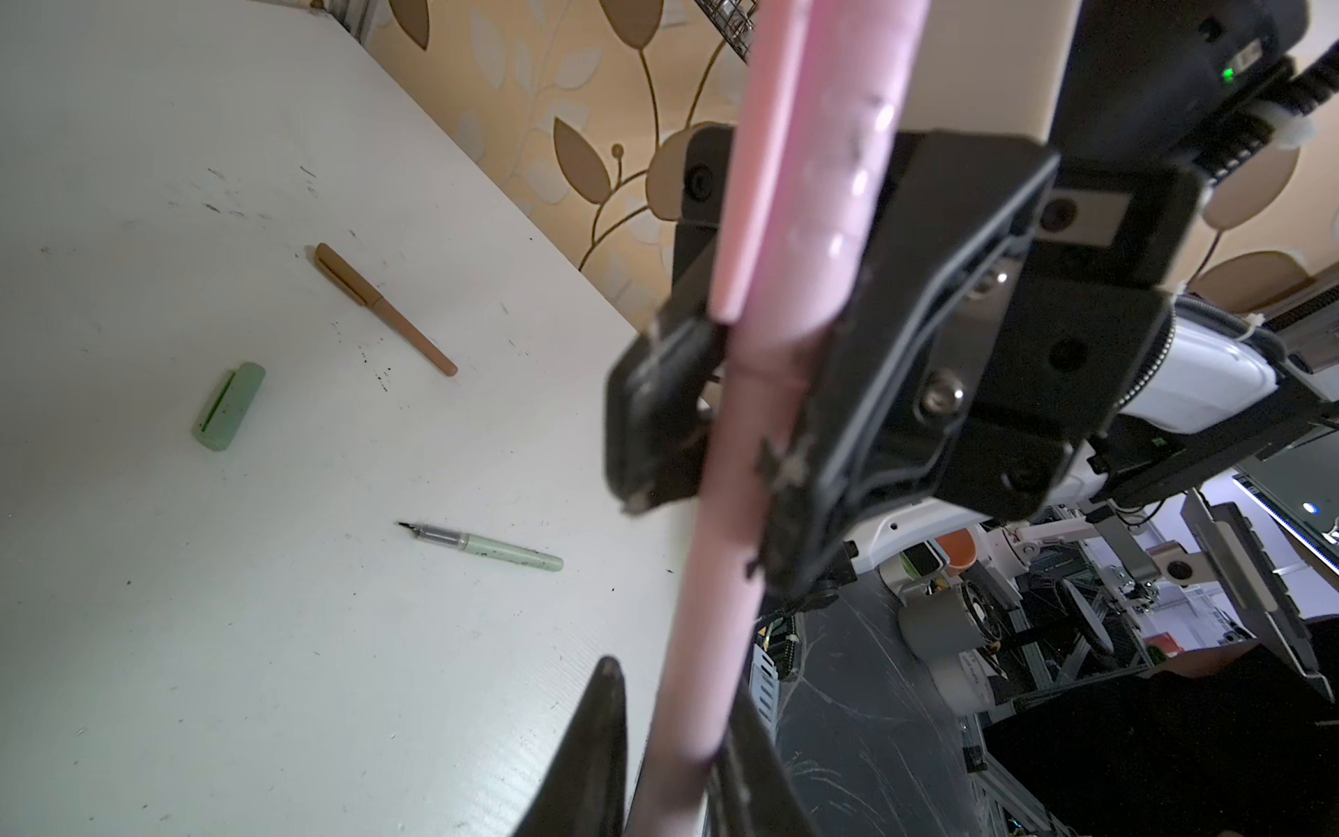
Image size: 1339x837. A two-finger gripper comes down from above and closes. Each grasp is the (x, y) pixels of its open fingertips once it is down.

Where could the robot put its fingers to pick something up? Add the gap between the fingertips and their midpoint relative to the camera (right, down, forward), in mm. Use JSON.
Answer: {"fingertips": [[190, 395], [271, 418]], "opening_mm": 39, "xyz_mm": [-267, -6, 285]}

